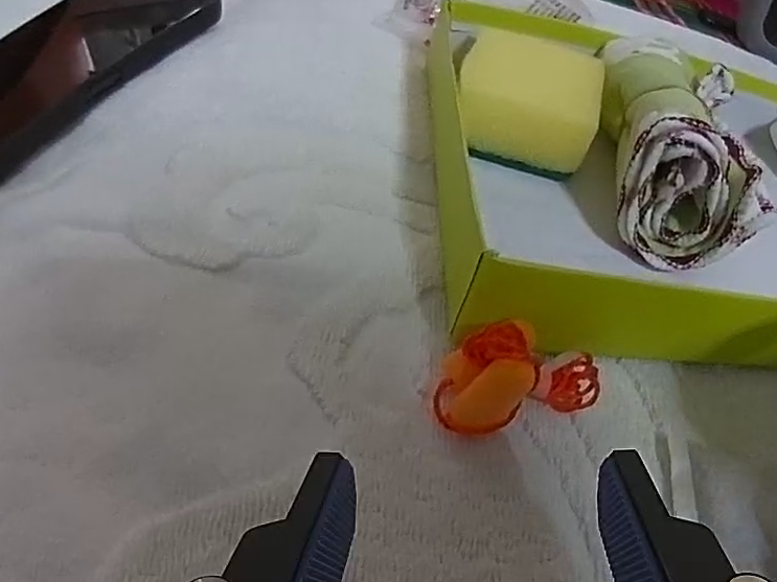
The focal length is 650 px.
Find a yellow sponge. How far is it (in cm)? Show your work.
Pixel: (529, 93)
Edge pixels: (461, 84), (598, 121)
Apparent size = sqrt((598 - 461)**2 + (121 - 84)**2) = 142 px
Real size ~ 4.8 cm
Depth = focal length * real size / apparent size = 650 * 4.8 / 142 = 22.0 cm
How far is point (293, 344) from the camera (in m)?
0.163
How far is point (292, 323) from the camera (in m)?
0.167
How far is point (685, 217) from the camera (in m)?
0.206
